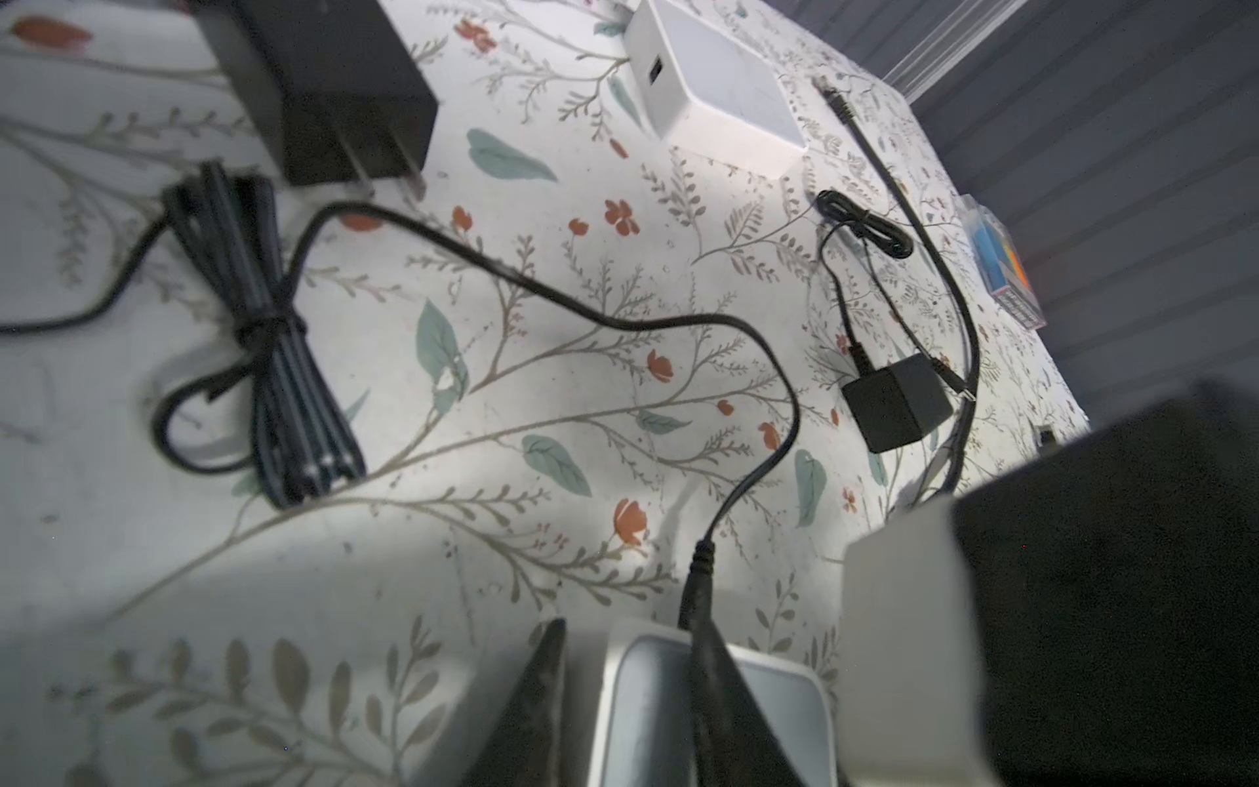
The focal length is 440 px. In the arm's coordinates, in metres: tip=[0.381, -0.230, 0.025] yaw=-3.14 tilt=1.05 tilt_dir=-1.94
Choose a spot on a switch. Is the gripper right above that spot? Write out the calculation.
Switch: pixel (648, 709)
Spot straight below the gripper: (626, 649)
Error right in the image ≈ 0.002 m
Error up in the image ≈ -0.010 m
Image right, in the arm's axes = (cos(yaw), sin(yaw)) = (cos(-3.14), sin(-3.14)) = (-1.000, -0.002)
Image up, in the arm's axes = (-sin(yaw), cos(yaw)) = (0.002, -1.000)
Move = error right × image right + error up × image up = 0.002 × (-1.000, -0.002) + (-0.010) × (0.002, -1.000) = (-0.002, 0.010) m
Target = tip + move = (0.381, -0.230) + (-0.002, 0.010) = (0.379, -0.220) m
Distance to move = √((-0.002)² + 0.010²) = 0.010 m
Lined up (within 0.02 m)? 0.010 < 0.02, so yes
